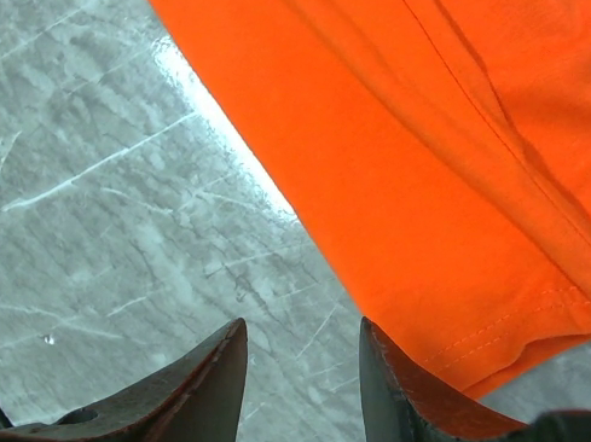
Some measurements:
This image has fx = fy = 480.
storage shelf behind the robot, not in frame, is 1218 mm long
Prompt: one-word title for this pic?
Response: Laundry

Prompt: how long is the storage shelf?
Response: 1218 mm

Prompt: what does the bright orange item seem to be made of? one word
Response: fabric

Prompt: What's the depth of the hem at (534, 315) in this frame? Give it in cm.
Response: Approximately 17.9 cm.

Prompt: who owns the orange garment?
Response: can't tell from the photo

